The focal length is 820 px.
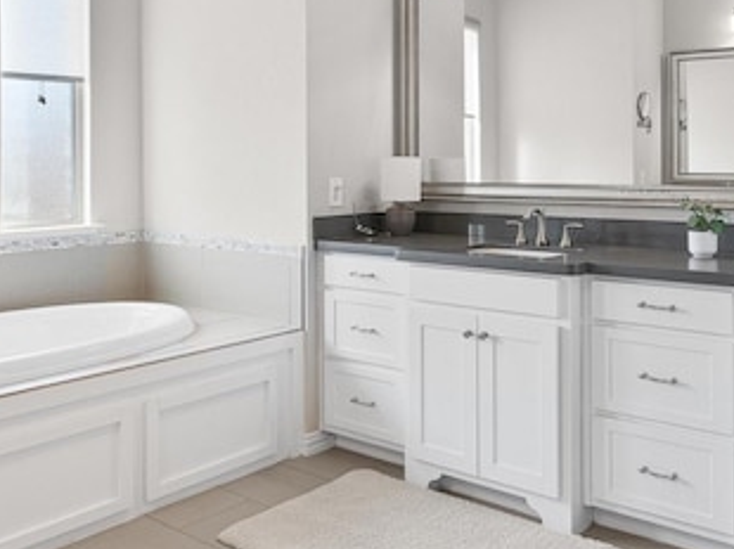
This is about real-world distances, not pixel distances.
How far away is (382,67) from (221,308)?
1306mm

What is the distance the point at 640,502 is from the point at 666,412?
1.02ft

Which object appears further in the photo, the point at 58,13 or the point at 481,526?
the point at 58,13

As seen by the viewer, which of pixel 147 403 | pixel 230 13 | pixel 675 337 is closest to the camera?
pixel 675 337

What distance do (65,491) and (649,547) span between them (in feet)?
6.07

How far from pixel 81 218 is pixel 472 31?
6.63ft

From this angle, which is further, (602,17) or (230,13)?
(230,13)

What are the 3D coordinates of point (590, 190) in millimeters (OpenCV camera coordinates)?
(881, -329, 3136)

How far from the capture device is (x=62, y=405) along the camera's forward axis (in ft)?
9.11

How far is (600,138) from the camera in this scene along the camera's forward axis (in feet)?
10.1

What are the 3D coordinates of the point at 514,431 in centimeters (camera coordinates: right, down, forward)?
(50, 51, 279)

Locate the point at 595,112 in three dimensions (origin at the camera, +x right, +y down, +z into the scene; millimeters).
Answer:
(895, -631, 3083)

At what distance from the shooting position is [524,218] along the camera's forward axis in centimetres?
326

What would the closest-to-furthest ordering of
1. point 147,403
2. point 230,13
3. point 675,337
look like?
point 675,337 → point 147,403 → point 230,13

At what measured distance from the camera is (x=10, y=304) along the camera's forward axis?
12.2ft

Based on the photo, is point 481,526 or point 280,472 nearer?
point 481,526

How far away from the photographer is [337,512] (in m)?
2.96

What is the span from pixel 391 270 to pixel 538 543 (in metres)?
1.12

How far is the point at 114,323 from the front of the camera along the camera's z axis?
3677mm

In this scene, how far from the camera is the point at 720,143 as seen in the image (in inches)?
109

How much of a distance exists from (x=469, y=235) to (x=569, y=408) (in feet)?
2.88

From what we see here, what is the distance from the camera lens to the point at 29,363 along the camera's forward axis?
9.04 ft

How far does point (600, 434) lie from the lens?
2665 millimetres
